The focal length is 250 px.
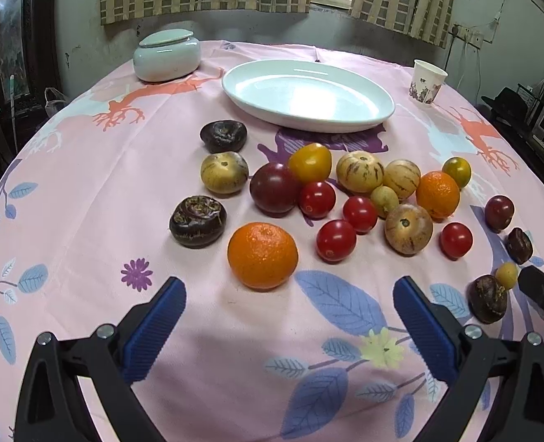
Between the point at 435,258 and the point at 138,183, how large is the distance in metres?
0.282

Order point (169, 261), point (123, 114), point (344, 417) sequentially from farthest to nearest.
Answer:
point (123, 114) > point (169, 261) > point (344, 417)

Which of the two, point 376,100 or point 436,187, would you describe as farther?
point 376,100

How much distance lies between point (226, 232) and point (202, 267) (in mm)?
35

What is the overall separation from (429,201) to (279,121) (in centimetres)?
18.0

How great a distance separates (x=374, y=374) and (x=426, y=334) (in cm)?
7.3

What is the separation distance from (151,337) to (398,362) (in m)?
0.145

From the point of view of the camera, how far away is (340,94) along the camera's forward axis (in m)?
0.368

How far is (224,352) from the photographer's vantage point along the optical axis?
0.136m

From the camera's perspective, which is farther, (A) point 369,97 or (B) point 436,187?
(A) point 369,97

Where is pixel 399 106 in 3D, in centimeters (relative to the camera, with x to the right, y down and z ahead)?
(22.8, -20.5, 38.1)

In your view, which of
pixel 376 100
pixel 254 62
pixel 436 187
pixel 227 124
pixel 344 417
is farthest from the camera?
pixel 254 62

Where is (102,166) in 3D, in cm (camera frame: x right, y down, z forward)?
(-18.9, -5.7, 23.1)

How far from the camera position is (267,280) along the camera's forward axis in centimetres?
15.2

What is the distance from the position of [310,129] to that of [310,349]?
8.71 inches

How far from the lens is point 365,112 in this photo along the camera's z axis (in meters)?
0.331

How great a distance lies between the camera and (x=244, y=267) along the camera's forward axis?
0.149m

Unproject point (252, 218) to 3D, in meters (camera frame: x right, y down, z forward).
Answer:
(-0.016, -0.002, 0.206)

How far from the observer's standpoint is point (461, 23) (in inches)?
26.14

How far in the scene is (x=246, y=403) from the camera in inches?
4.55

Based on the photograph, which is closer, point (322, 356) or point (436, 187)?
point (322, 356)

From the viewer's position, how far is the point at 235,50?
0.497 metres

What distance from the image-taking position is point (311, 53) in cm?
51.3
